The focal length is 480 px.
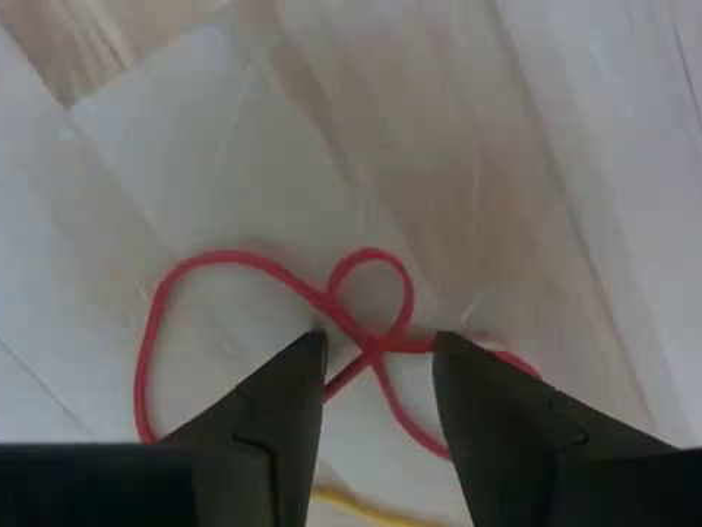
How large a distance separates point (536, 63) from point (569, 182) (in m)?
0.025

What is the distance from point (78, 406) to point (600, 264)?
0.406 ft

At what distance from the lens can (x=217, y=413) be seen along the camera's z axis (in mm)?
66

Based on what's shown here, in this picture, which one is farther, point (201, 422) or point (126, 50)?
point (126, 50)

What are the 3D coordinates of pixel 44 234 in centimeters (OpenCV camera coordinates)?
(-6.2, -0.6, 9.3)

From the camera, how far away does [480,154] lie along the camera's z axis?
0.098m

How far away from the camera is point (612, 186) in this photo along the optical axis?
0.103 meters

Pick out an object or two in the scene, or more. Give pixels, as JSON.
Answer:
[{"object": "red band", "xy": [224, 256]}]

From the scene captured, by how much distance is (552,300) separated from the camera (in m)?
0.111

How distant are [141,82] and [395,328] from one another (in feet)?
0.237

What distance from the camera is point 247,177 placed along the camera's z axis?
94 millimetres

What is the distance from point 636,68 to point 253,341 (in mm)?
97

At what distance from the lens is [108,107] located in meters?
0.087

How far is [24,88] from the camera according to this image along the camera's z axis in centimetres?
8.4

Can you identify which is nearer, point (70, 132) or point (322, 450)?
point (70, 132)

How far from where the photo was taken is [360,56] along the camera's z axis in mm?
89

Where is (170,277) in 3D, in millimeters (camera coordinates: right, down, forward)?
(-38, 3, 99)
